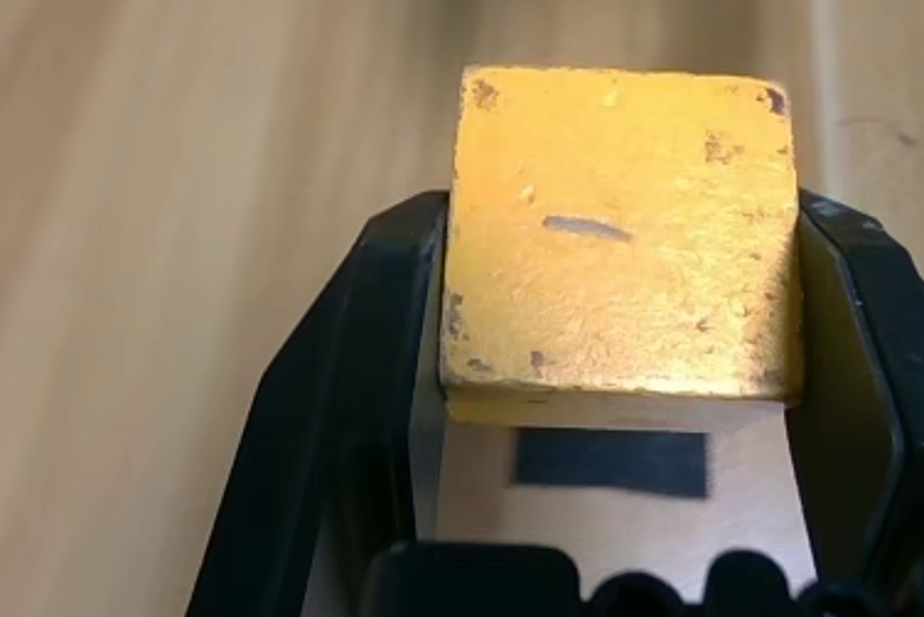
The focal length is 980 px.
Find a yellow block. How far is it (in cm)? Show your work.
Pixel: (622, 279)
Edge pixels: (449, 245), (793, 252)
Size in pixels = √((793 − 449)² + (252 − 245)²) = 344 px
True size ≈ 3.8 cm
Distance from the camera = focal length × true size / size in pixels = 980 × 3.8 / 344 = 10.8 cm
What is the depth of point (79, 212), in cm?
27.1
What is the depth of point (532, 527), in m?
0.229
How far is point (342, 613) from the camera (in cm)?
7.3
